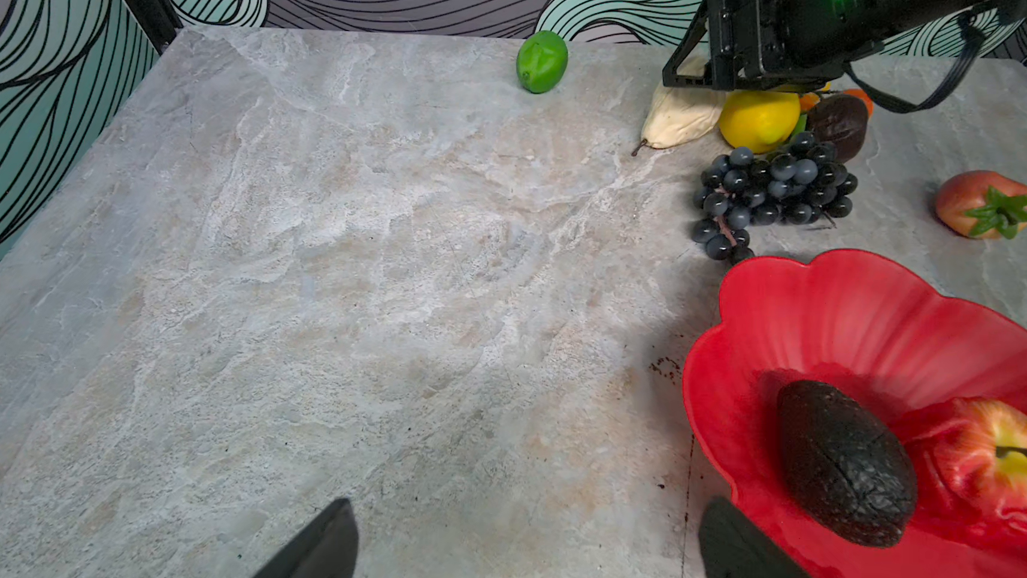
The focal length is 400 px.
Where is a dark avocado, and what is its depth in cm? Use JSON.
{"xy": [850, 475], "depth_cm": 20.1}
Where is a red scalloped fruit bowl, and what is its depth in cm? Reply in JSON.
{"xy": [842, 320], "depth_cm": 28.7}
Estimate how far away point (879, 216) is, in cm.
38.1
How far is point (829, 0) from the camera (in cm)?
25.9
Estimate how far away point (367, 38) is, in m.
0.492
